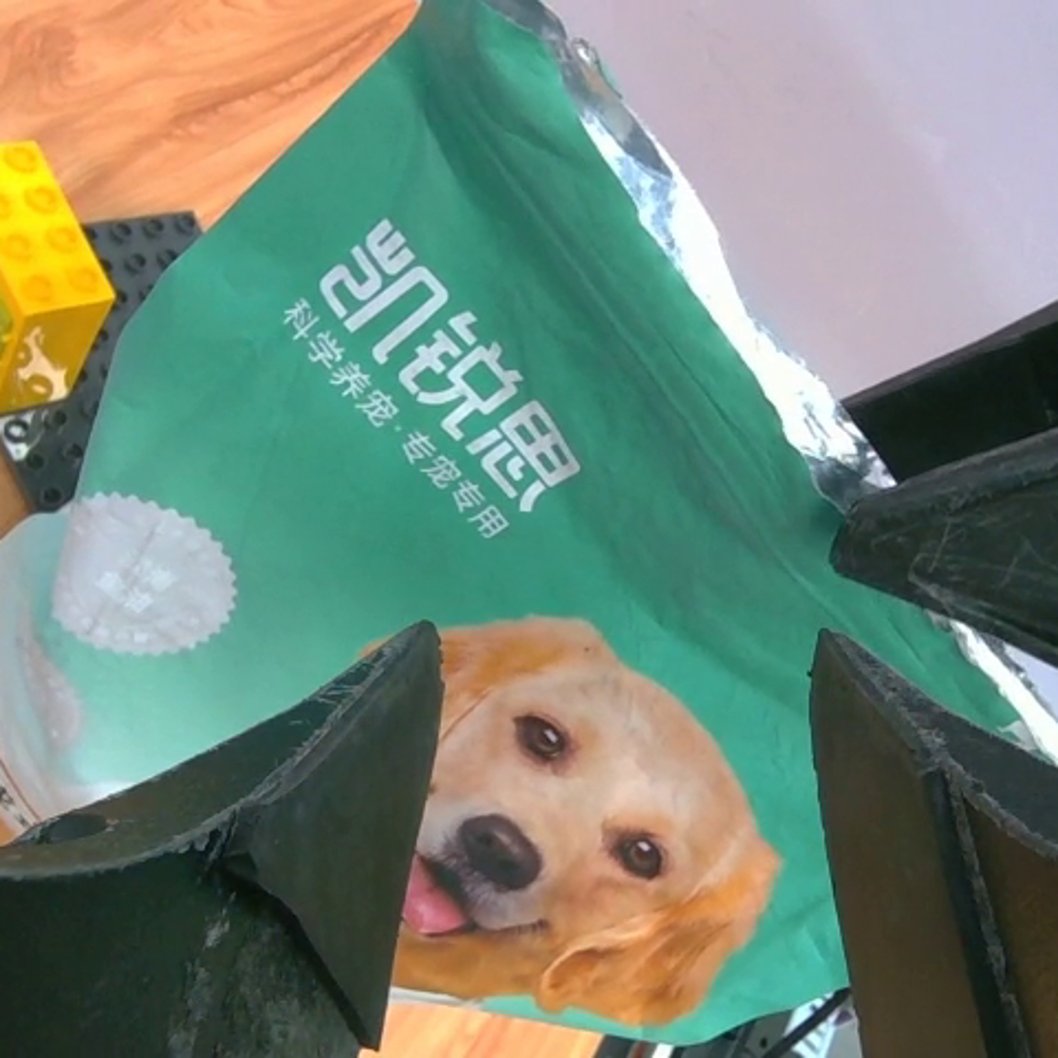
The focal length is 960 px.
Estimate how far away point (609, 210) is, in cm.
15.2
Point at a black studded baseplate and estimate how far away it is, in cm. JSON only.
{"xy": [40, 435], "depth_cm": 41.2}
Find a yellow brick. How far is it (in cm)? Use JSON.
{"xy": [20, 296], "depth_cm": 32.9}
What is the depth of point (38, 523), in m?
0.242
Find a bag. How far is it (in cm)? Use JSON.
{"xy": [461, 419], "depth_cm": 19.0}
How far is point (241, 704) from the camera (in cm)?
22.7
